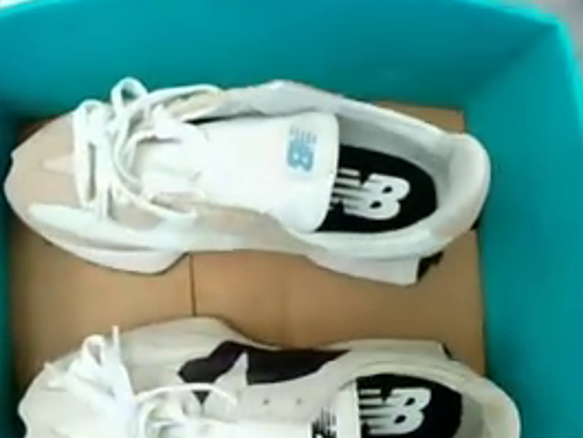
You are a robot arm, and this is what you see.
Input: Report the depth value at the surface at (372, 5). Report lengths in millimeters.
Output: 227 millimetres
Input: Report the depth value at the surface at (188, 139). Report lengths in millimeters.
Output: 232 millimetres
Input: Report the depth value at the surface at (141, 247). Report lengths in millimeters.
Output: 257 millimetres
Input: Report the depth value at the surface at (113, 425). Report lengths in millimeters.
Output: 207 millimetres
